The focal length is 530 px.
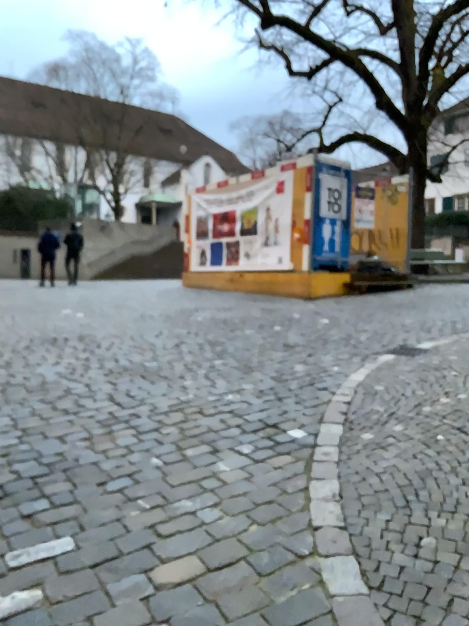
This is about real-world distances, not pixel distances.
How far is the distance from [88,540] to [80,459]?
86 cm

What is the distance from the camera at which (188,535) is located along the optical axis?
2303mm

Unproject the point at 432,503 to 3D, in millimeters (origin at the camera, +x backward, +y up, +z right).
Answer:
(-2531, -949, 956)

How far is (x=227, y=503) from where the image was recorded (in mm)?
2588

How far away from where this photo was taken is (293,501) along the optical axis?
8.63 feet

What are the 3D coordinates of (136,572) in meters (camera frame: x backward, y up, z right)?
(-2.04, -1.03, -0.38)

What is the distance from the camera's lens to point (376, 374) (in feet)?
15.6

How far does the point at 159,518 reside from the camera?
2432 millimetres

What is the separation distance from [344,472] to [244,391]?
159 cm

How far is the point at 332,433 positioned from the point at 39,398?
2.31 m

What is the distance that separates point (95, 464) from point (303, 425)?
141 centimetres

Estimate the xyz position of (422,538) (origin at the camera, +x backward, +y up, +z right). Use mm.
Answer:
(-2266, -997, 814)

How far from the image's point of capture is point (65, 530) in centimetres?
232

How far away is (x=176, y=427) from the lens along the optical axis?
3578 millimetres

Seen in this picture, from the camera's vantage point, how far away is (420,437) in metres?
3.30

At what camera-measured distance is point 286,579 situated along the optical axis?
2033 millimetres

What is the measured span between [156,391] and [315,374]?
4.83 feet
